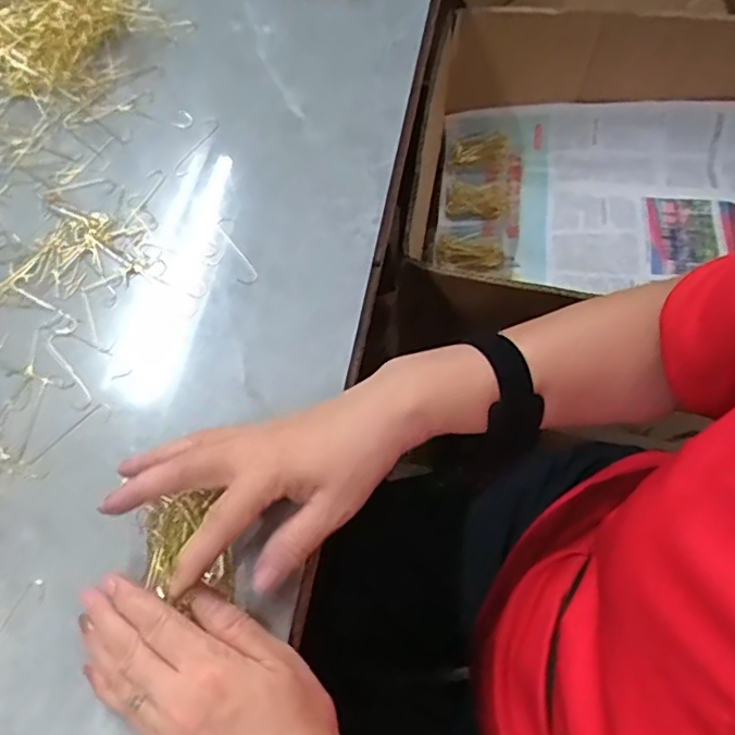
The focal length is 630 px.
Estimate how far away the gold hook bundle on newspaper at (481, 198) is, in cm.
76.4
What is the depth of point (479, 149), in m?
0.789
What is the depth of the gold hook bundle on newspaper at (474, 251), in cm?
72.6
